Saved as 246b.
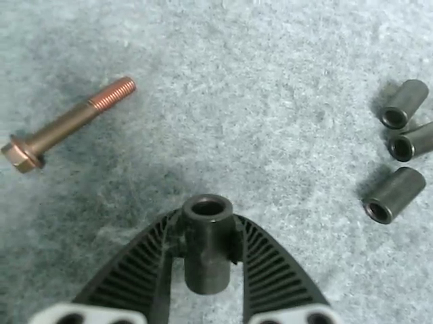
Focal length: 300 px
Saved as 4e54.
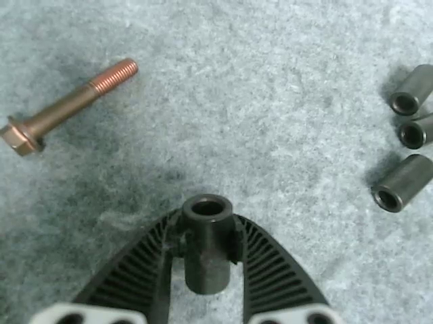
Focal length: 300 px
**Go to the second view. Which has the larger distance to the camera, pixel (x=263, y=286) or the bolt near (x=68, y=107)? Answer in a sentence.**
Of pixel (x=263, y=286) and the bolt near (x=68, y=107), the more distant from the viewpoint is the bolt near (x=68, y=107).

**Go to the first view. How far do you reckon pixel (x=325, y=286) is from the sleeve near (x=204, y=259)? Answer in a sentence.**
A straight line from pixel (x=325, y=286) to the sleeve near (x=204, y=259) would be 7.7 centimetres long.

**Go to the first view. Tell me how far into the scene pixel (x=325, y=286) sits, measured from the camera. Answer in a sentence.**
The picture puts pixel (x=325, y=286) at a depth of 15.3 centimetres.

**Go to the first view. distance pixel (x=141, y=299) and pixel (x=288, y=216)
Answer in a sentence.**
Measured point to point, pixel (x=141, y=299) and pixel (x=288, y=216) are 10.1 centimetres apart.

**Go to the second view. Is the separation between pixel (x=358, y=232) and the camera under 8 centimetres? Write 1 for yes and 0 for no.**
0

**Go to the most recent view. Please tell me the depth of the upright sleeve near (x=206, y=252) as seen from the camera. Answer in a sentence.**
The range from the camera to the upright sleeve near (x=206, y=252) is 10.9 centimetres.

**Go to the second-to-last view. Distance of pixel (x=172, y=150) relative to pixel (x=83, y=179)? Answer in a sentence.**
The vector from pixel (x=83, y=179) to pixel (x=172, y=150) has a length of 4.7 centimetres.

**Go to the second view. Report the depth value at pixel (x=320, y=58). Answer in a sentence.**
By my estimate, pixel (x=320, y=58) is 20.2 centimetres from the camera.

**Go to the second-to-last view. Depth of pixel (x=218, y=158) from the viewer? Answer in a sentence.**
Pixel (x=218, y=158) has a depth from the camera of 17.1 centimetres.

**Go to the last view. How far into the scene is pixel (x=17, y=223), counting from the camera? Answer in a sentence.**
In camera coordinates, pixel (x=17, y=223) has a depth of 13.5 centimetres.

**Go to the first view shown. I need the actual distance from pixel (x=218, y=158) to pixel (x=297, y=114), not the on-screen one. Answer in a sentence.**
A straight line from pixel (x=218, y=158) to pixel (x=297, y=114) would be 6.1 centimetres long.

